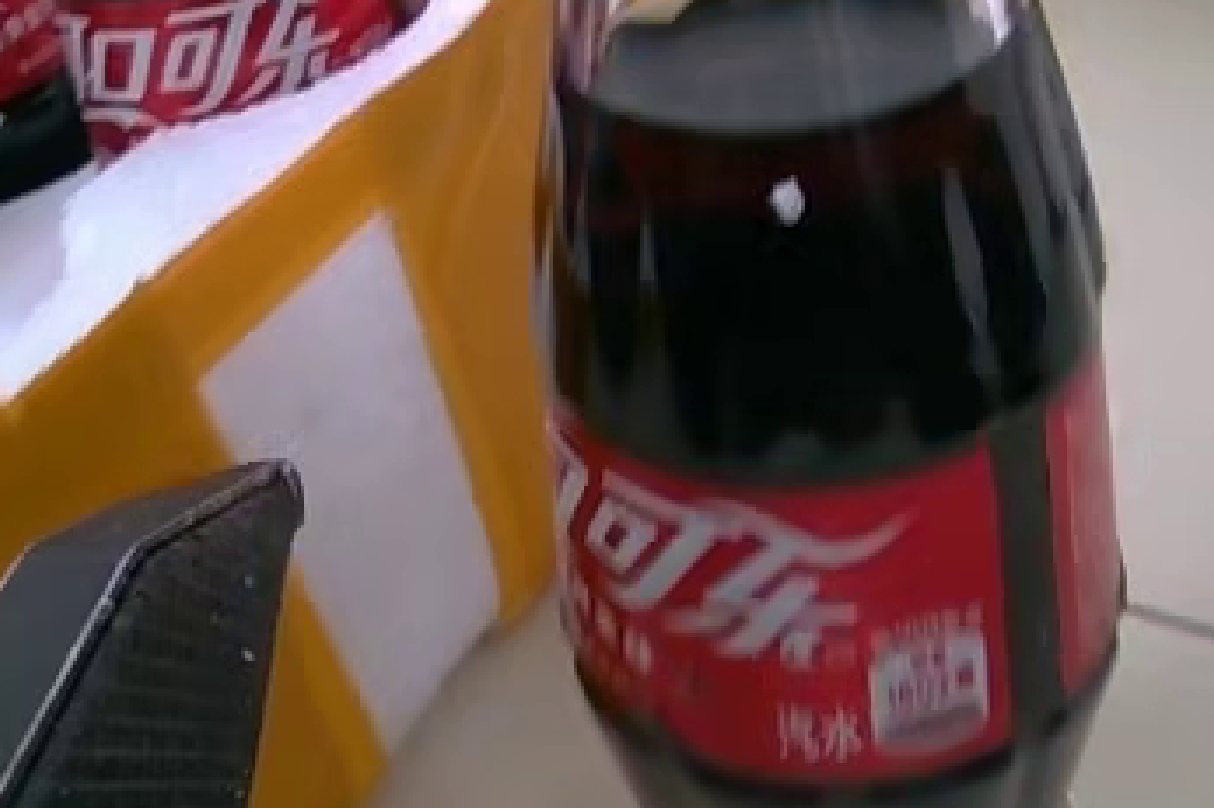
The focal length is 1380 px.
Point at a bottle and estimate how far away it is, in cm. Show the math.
Position in the image: (809, 470)
Endpoints: (551, 352), (1099, 323)
Apparent size = sqrt((1099 - 551)**2 + (352 - 323)**2) = 549 px
Real size ~ 4.4 cm
Depth = focal length * real size / apparent size = 1380 * 4.4 / 549 = 11.1 cm
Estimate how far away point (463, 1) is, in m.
0.181
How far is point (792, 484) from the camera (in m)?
0.105
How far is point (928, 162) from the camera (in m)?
0.097
